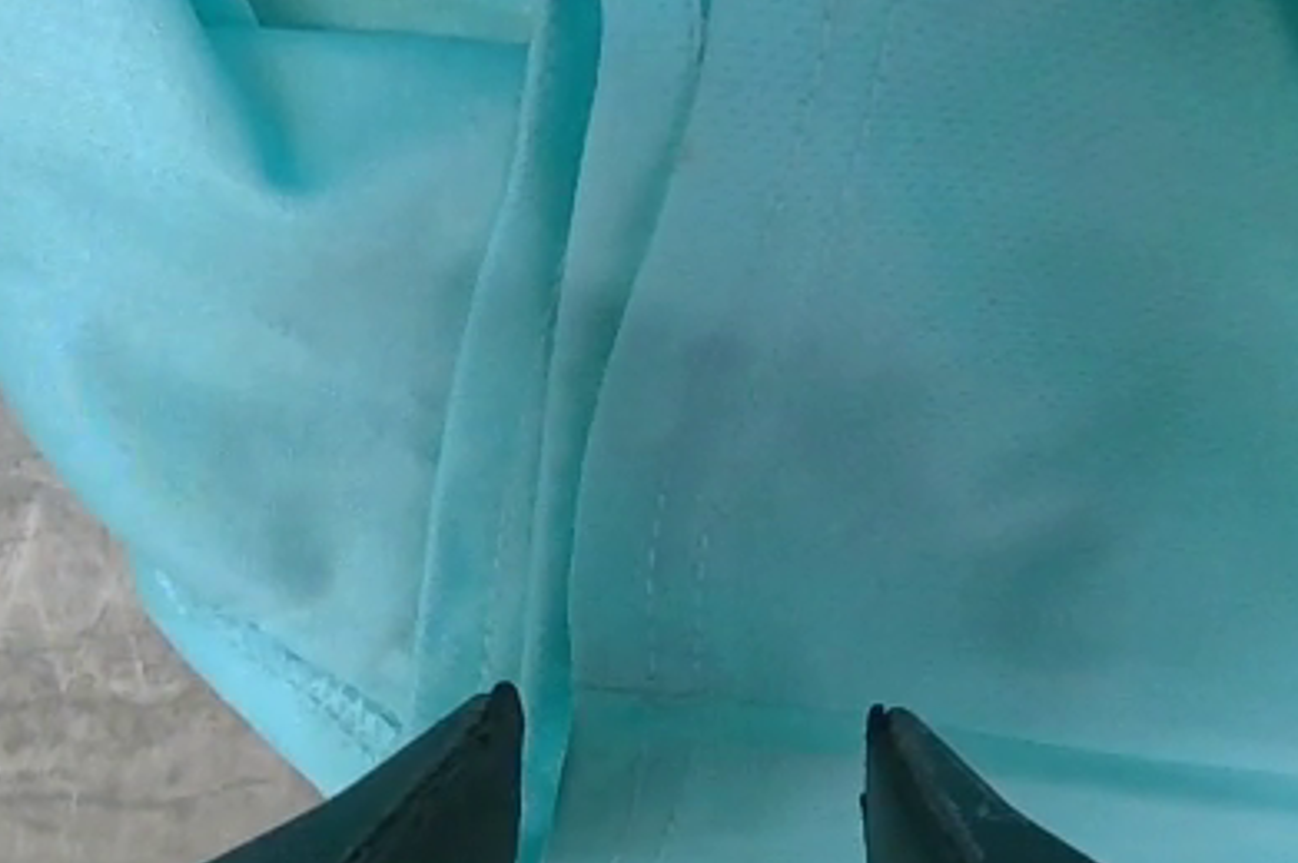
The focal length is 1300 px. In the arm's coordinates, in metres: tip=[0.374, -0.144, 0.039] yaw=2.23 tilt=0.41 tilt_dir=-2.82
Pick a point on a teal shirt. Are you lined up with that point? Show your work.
Teal shirt: pixel (1133, 277)
Going straight down, the gripper lands at: (680, 671)
Offset right in the picture: about 0.050 m
Offset up in the picture: about 0.048 m
Picture right, in the arm's axes = (cos(yaw), sin(yaw)) = (cos(2.23), sin(2.23)) = (-0.612, 0.790)
Picture up, in the arm's axes = (-sin(yaw), cos(yaw)) = (-0.790, -0.612)
Move = offset right * picture right + offset up * picture up = 0.050 * (-0.612, 0.790) + 0.048 * (-0.790, -0.612) = (-0.069, 0.010) m
Goal = tip + move = (0.374, -0.144) + (-0.069, 0.010) = (0.305, -0.134) m
Distance to move = sqrt((-0.069)^2 + 0.010^2) = 0.070 m
Lined up (within 0.02 m)? 0.070 >= 0.02, so no
